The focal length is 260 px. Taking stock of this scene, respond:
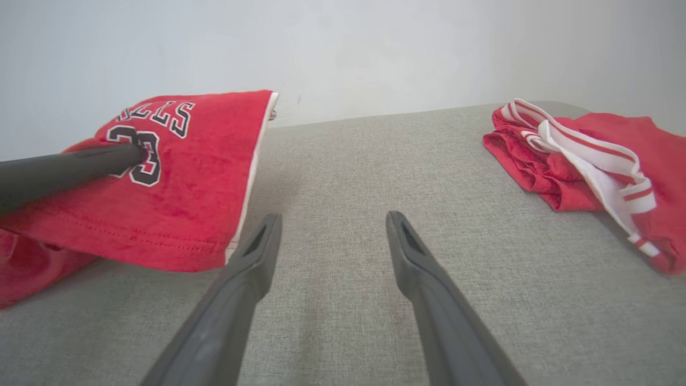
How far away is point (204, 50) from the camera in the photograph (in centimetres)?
51.3

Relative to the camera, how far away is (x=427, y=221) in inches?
8.07

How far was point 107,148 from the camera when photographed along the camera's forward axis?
0.477 ft

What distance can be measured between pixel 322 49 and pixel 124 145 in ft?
1.50

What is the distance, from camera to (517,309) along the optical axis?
0.494 feet

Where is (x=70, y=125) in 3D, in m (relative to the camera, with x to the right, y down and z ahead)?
(-0.652, -0.208, 0.601)

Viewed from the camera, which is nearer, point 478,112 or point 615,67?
point 478,112

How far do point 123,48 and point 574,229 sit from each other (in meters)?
0.77

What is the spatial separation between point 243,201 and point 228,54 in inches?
19.39

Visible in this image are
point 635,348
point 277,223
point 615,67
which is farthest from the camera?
point 615,67

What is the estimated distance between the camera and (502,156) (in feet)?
0.85

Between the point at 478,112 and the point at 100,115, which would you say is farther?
the point at 100,115

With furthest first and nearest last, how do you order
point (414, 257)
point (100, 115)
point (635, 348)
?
point (100, 115) > point (635, 348) > point (414, 257)

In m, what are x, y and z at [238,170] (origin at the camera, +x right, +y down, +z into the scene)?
(-0.067, -0.027, 0.167)

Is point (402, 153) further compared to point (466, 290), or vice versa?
point (402, 153)

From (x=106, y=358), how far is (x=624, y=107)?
88.9 cm

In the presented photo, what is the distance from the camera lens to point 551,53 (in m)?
0.49

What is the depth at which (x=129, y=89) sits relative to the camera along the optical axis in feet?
1.83

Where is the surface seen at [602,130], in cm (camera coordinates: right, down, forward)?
(23.8, -7.6, 23.4)

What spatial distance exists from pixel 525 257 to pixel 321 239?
0.463 ft

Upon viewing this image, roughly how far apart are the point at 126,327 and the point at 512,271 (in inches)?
9.97

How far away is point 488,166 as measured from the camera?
0.25 m

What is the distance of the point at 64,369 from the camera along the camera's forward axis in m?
0.15
